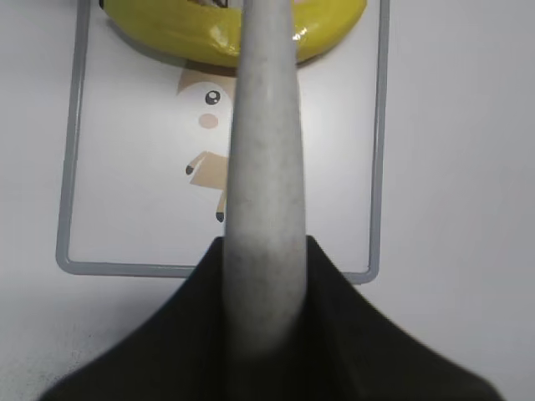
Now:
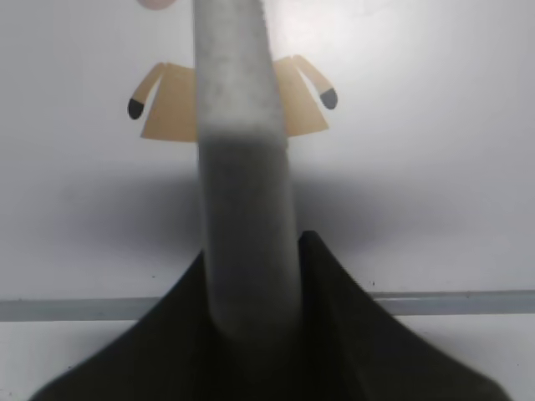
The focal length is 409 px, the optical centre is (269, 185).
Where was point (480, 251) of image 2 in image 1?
[331, 247]
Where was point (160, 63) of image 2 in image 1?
[205, 151]
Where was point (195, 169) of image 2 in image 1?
[212, 200]
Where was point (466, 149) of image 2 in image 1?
[327, 204]
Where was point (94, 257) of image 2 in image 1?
[153, 239]
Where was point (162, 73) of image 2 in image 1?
[205, 156]
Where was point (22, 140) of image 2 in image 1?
[129, 177]
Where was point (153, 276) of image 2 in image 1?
[182, 251]
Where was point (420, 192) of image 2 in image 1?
[308, 220]
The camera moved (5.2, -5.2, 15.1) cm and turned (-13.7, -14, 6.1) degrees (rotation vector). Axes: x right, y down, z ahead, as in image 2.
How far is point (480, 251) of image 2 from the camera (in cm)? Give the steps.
In image 1: (331, 247)
Lens distortion: small
Corrected for the turn = (331, 247) rotated by (13.7, 14, -6.1) degrees = (440, 136)
Disparity in y = 136 - 251 = -115 px
Pixels from centre = 136 - 185 = -49 px
Depth = (focal length × move down - pixels from centre × move ahead) / disparity = (409 × (-5.2) - (-49) × 15.1) / (-115) = (-2126.8 - (-739.9)) / (-115) = -1386.9 / (-115) = 12.1 cm
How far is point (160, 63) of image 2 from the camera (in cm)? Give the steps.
In image 1: (205, 151)
Lens distortion: small
Corrected for the turn = (205, 151) rotated by (13.7, 14, -6.1) degrees = (296, 51)
Disparity in x = 296 - 160 = 136 px
Pixels from centre = 296 - 269 = 27 px
Depth = (focal length × move right - pixels from centre × move ahead) / disparity = (409 × 5.2 - 27 × 15.1) / 136 = (2126.8 - 407.7) / 136 = 1719.1 / 136 = 12.6 cm
